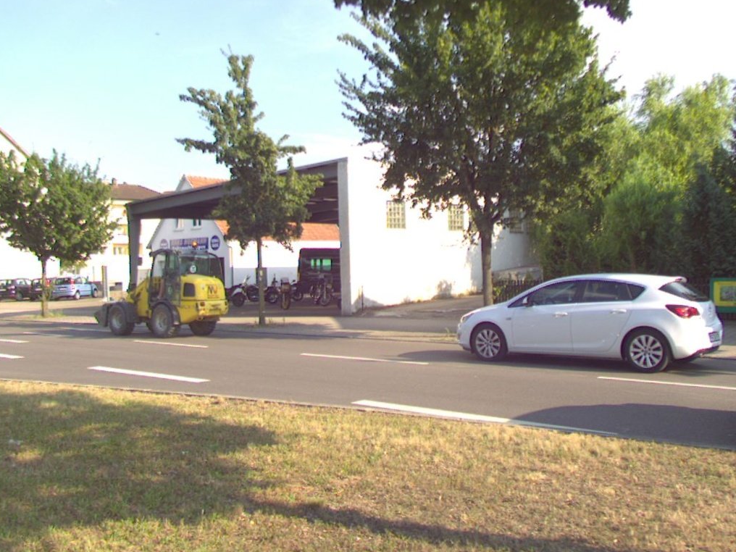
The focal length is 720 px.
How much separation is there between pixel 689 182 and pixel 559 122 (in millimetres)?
9267

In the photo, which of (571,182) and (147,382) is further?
(571,182)

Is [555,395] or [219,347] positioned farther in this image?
[219,347]

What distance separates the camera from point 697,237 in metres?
18.3

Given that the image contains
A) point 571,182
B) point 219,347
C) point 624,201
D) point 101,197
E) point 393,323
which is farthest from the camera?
point 101,197

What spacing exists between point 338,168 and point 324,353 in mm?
10598

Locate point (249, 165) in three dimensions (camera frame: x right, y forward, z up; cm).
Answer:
(-352, 2143, 319)

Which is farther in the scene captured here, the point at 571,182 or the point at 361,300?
the point at 361,300

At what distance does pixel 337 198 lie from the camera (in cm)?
3006

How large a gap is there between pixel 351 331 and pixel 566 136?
26.3ft

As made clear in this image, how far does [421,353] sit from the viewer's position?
14555mm

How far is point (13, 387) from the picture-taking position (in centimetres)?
958

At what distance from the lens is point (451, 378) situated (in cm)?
1060

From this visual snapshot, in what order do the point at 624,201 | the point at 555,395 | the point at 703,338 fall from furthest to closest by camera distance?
the point at 624,201 > the point at 703,338 > the point at 555,395

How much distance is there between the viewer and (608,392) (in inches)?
358

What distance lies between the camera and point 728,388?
9.20 m

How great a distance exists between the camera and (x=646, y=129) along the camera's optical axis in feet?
97.3

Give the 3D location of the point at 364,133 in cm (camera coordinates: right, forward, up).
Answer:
(-8, 1732, 332)

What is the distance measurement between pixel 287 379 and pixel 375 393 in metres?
1.94

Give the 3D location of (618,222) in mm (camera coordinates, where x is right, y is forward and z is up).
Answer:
(8079, 23473, 1664)

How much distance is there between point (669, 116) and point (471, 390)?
21.8m

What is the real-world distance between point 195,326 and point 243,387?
8.67 meters

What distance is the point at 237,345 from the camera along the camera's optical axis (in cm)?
1736
